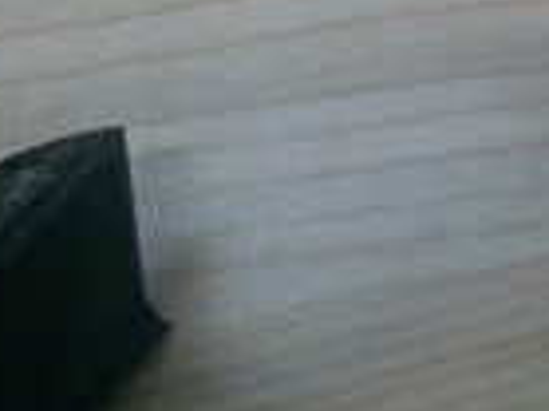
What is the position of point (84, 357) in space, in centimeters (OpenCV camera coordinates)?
(-1.6, 1.4, 8.4)

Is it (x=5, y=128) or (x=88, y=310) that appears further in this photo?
(x=5, y=128)

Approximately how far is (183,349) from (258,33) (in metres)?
0.04

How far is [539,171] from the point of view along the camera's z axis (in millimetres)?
102

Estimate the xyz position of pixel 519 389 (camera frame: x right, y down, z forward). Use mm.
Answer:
(27, 21, 94)

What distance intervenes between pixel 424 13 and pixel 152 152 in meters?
0.04

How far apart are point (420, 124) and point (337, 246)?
0.062 ft

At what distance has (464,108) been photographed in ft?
0.35

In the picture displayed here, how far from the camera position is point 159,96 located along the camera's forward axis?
0.12m

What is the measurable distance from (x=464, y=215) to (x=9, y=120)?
0.06 m

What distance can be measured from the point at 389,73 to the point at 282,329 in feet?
0.12

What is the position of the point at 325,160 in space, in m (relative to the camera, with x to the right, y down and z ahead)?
(0.007, -0.006, 0.108)

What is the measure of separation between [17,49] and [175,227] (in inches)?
1.37

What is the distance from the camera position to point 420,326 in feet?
0.32

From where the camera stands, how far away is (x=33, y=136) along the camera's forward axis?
0.12 metres

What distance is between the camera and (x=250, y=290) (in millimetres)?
104

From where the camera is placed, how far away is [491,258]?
0.326 feet

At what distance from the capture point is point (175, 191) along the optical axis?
0.11 meters

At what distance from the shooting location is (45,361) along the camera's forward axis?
7.9 centimetres
